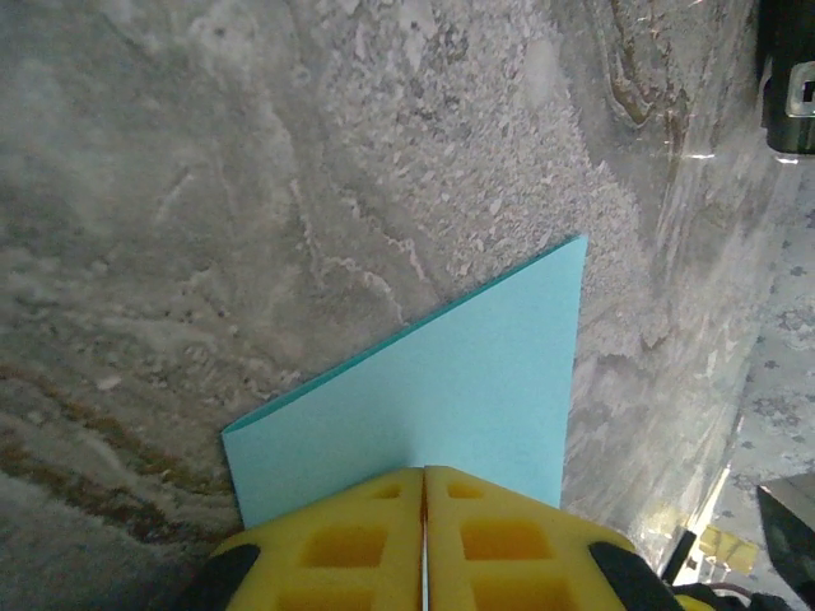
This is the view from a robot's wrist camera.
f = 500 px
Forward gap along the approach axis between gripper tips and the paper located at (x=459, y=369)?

Around 0.5 inches.

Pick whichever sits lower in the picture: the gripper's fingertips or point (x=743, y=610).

Point (x=743, y=610).

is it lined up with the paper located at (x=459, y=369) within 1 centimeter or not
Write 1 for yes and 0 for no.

0

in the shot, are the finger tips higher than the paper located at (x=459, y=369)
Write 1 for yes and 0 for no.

0.

